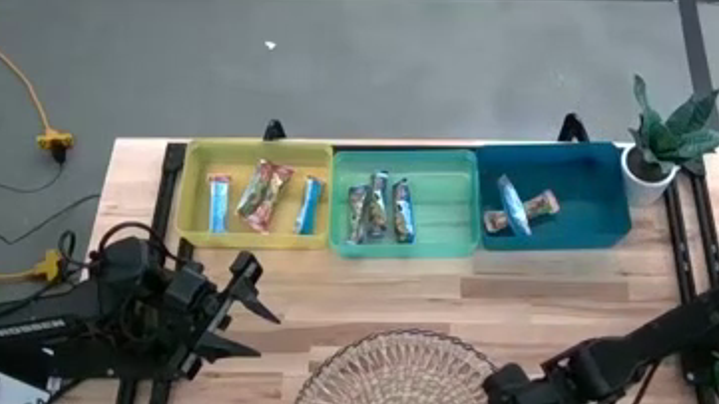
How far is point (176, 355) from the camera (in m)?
0.796
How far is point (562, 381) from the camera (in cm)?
76.6
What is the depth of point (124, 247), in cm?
79.2
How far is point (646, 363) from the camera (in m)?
0.715
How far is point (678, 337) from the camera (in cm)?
69.8
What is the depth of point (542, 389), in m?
0.760
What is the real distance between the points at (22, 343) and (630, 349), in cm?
80.2
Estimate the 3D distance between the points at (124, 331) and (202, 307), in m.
0.154
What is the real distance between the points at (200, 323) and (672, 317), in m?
0.584
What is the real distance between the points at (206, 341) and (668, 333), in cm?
55.9
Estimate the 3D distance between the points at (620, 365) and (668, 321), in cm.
7.3
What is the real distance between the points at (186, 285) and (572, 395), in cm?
49.1
